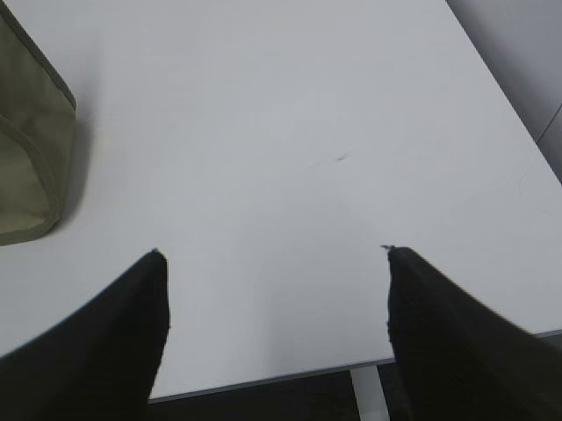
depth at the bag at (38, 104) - 39.2 centimetres
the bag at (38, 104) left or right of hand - left
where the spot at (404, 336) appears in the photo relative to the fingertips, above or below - below
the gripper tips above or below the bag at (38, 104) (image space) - below
